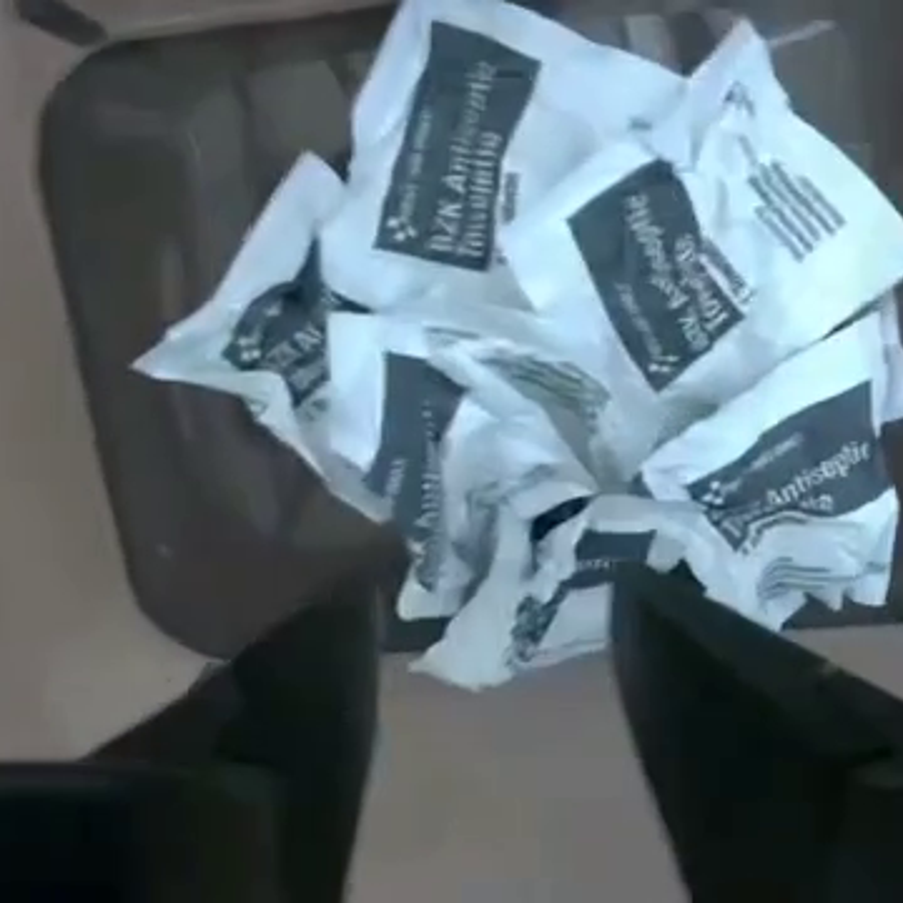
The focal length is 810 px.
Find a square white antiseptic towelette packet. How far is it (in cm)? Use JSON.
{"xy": [716, 242], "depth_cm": 12.5}
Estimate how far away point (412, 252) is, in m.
0.128
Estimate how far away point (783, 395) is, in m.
0.132
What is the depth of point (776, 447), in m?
0.135
